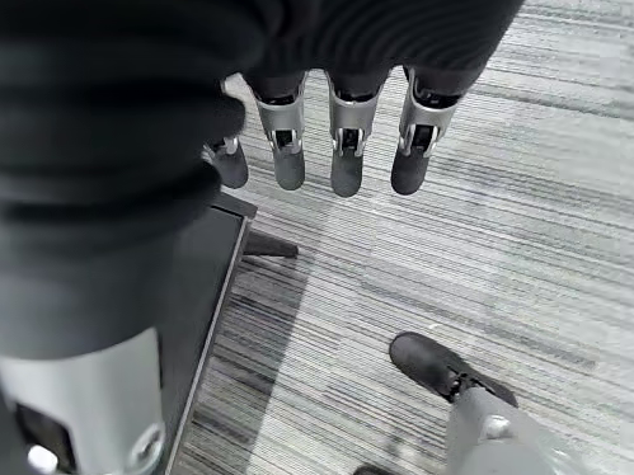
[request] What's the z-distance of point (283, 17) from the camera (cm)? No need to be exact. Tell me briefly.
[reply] Point (283, 17) is at a depth of 7 cm.
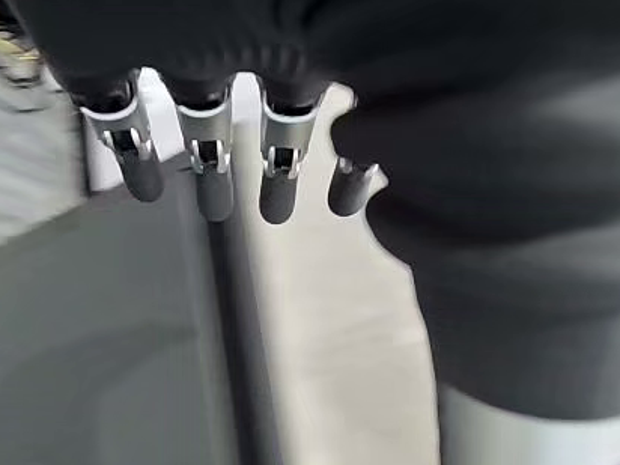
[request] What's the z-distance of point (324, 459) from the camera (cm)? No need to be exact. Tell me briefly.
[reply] Point (324, 459) is at a depth of 27 cm.
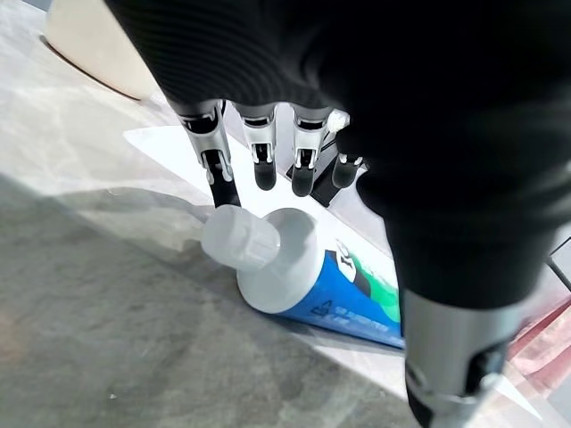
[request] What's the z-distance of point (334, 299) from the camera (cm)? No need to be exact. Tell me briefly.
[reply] Point (334, 299) is at a depth of 15 cm.
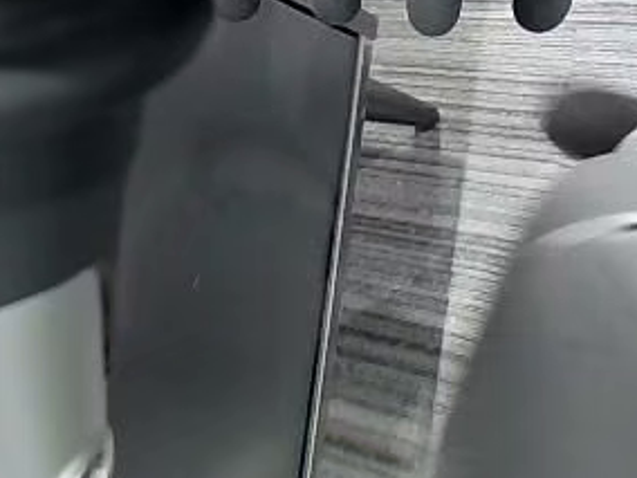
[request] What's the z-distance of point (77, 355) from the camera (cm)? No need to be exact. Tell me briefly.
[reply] Point (77, 355) is at a depth of 7 cm.
